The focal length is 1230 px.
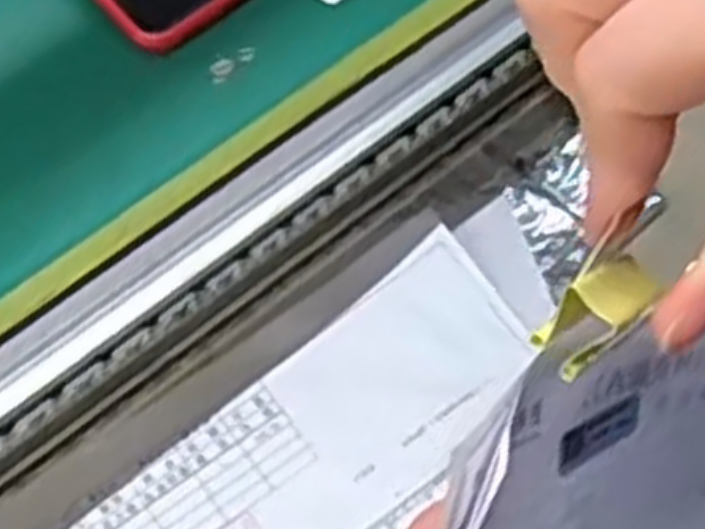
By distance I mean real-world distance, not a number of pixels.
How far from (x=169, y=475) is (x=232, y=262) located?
10.7 centimetres

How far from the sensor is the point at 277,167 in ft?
1.387

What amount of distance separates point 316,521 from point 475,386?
0.081 m

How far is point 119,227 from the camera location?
406 millimetres

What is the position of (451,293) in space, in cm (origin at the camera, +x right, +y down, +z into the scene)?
(4.0, 1.1, 50.3)

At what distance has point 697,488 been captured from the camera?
29.5cm

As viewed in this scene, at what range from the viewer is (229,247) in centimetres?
41.8

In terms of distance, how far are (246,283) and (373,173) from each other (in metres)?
0.060

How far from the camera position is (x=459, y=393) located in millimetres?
490

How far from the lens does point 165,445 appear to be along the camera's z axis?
0.486m

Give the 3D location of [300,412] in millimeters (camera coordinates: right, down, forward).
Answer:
(-20, 58, 491)

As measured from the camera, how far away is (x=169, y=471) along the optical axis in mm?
482

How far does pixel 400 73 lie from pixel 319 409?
14.0 centimetres

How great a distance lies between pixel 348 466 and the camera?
0.481 m

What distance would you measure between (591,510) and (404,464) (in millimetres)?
215

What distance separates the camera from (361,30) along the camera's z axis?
443 millimetres

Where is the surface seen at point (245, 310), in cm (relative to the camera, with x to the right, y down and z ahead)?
(-3.8, 1.6, 43.3)

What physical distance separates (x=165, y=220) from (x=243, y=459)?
0.388 feet
